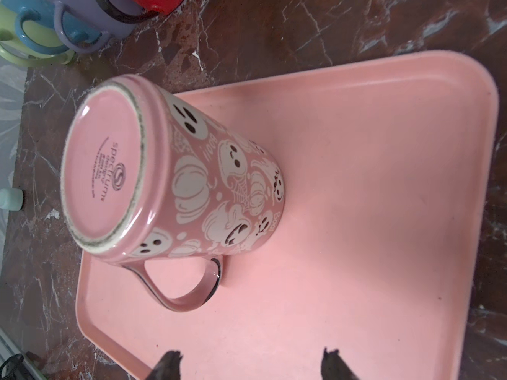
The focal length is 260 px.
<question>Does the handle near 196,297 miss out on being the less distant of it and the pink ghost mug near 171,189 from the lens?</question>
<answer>yes</answer>
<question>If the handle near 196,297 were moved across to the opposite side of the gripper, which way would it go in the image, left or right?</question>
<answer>right</answer>
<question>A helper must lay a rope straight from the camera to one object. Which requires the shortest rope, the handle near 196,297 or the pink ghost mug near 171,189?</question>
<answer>the pink ghost mug</answer>
